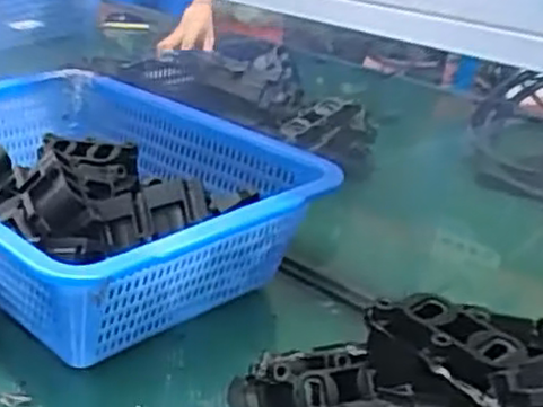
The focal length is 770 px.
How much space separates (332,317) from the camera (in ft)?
2.391

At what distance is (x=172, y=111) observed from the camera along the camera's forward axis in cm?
81.2

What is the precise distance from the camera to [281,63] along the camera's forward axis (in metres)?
1.195

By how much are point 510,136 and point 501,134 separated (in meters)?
0.012

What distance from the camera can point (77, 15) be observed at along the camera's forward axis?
4.916ft

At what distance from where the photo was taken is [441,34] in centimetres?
46.2

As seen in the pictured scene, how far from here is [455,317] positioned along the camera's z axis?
524mm

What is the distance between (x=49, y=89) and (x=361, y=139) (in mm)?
380

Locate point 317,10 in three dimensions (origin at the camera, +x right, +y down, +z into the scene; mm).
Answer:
(23, -117, 511)

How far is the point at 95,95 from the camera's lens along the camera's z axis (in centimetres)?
88.8

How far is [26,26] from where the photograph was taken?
1.554 m

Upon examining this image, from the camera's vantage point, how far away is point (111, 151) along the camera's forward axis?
2.382 ft

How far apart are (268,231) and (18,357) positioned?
234mm

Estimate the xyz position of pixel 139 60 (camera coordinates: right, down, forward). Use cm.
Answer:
(-19.8, -21.2, 115.0)

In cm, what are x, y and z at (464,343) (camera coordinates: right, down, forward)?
(11.1, 8.6, 49.8)

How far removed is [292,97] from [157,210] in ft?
1.744
